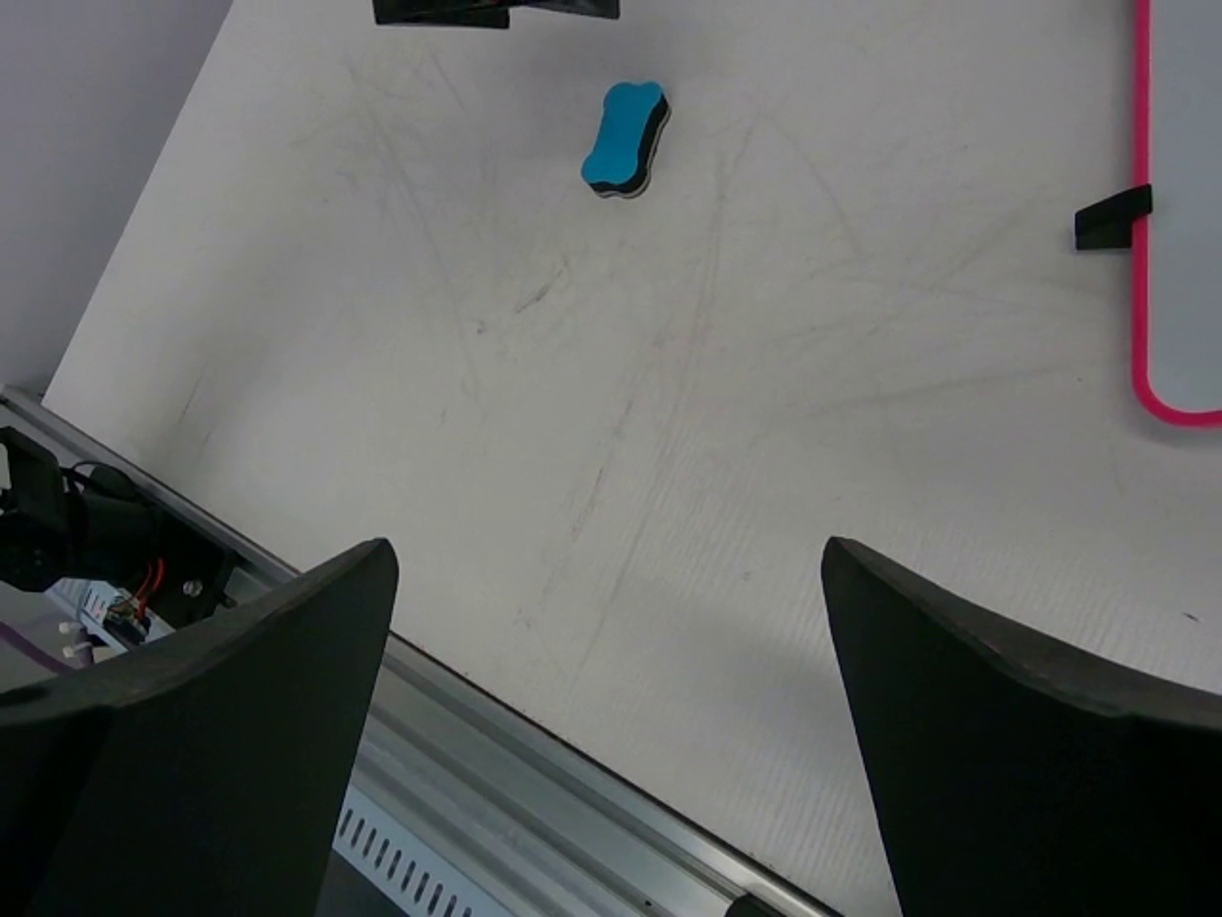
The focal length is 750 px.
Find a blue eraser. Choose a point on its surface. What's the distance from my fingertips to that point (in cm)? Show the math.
Where the fingertips would meet: at (606, 556), depth ≈ 14.9 cm
Blue eraser: at (617, 170), depth ≈ 45.8 cm
Ahead = object depth - fingertip depth = 45.8 - 14.9 = 30.9 cm
Right of the fingertips ≈ 0.4 cm
Down from the fingertips ≈ -20.1 cm
Distance = sqrt(ahead^2 + right^2 + down^2) = sqrt(30.9^2 + 0.4^2 + (-20.1)^2) = 36.9 cm
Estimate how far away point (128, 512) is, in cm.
54.2
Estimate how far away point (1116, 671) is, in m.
0.084
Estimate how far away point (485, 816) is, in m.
0.413
